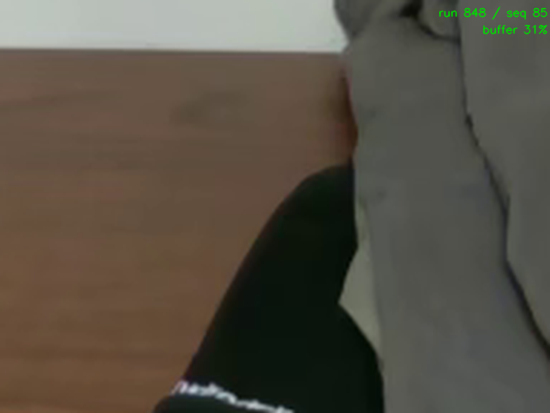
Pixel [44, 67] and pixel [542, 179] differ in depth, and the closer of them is pixel [542, 179].
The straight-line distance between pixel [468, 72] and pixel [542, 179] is 0.101 m.
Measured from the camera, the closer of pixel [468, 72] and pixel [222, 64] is pixel [468, 72].
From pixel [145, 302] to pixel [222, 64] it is 0.247 m.
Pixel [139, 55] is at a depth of 0.604 m.
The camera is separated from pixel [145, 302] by 0.390 m.
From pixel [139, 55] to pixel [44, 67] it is 0.064 m.
